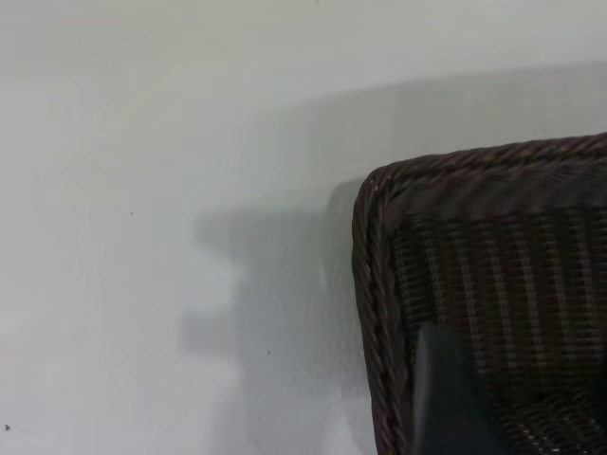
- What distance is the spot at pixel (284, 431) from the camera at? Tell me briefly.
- The camera is 40 cm from the spot at pixel (284, 431).
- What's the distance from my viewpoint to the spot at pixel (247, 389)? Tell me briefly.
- Roughly 40 cm.
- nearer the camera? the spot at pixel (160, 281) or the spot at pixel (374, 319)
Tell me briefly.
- That would be the spot at pixel (374, 319).
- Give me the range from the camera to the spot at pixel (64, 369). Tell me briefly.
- Depth: 40 cm.
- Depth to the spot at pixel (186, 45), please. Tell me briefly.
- About 41 cm.
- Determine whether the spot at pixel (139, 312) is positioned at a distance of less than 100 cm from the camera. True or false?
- True.
